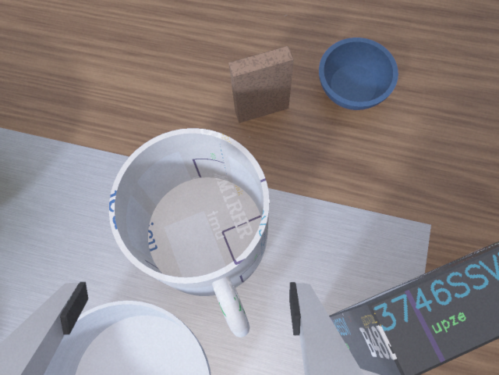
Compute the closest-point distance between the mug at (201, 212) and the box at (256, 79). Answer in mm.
43

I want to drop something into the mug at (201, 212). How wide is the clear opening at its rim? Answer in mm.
77

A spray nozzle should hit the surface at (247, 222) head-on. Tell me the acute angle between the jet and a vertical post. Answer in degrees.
0

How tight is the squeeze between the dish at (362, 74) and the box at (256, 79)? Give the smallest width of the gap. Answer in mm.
24

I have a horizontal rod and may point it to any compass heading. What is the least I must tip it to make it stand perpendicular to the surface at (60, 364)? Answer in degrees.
6

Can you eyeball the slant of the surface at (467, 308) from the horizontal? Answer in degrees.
0

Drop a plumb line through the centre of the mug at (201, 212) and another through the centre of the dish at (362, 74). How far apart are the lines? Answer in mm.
153

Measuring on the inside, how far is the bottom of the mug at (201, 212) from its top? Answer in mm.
72

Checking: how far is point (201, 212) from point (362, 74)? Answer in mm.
156

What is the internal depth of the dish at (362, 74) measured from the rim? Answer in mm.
18

